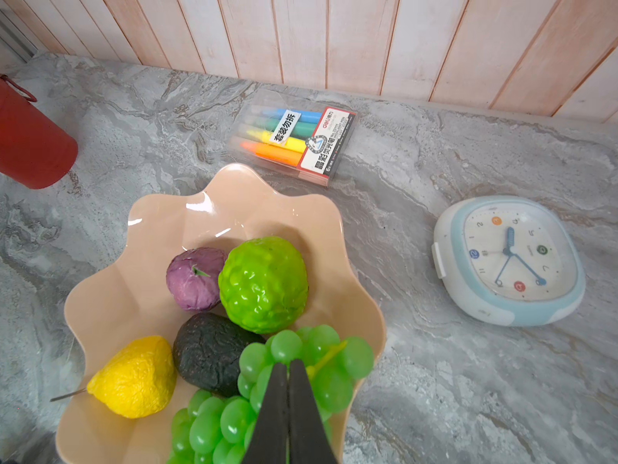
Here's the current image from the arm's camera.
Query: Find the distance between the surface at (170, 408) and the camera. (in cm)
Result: 20.8 centimeters.
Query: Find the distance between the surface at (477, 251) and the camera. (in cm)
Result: 22.9 centimeters.
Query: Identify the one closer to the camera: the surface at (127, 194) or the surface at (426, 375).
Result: The surface at (426, 375).
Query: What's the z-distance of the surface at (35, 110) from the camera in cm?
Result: 30.3 centimeters.
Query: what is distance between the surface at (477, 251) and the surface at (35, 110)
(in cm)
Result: 52.8 centimeters.
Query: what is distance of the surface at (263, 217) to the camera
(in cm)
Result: 25.3 centimeters.
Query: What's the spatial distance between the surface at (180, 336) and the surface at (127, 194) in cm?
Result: 21.9 centimeters.
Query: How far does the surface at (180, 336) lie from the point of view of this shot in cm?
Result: 19.9 centimeters.
